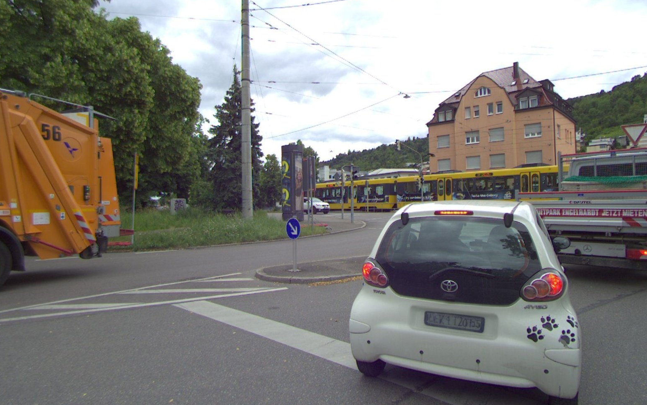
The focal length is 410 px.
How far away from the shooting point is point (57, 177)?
302 inches

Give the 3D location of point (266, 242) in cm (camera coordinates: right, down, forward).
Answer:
(-211, 140, 1503)

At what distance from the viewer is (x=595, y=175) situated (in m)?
8.72

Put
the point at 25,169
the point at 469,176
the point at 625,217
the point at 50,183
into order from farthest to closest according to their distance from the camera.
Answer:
the point at 469,176, the point at 50,183, the point at 25,169, the point at 625,217

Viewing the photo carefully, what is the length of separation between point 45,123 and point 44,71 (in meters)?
7.61

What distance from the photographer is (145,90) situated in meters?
15.0

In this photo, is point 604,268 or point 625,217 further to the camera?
point 604,268

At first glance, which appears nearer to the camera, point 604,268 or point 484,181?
point 604,268

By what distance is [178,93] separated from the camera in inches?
717

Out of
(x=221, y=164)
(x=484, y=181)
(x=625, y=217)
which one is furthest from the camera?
(x=484, y=181)

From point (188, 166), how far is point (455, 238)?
118 feet

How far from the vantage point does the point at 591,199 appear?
863cm

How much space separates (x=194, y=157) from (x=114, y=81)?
2524cm

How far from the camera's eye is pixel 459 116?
2152 inches

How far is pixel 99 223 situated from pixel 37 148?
1.84m

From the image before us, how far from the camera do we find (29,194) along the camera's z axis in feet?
23.6

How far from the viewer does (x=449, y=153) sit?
184 feet

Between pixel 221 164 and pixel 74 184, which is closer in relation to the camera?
pixel 74 184

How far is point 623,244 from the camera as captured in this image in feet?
23.4

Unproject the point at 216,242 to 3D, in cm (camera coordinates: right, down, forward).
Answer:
(-414, 147, 1570)

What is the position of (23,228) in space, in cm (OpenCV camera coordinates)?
(-550, 46, 735)

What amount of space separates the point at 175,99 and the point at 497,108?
146ft

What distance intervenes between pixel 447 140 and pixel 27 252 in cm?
5442
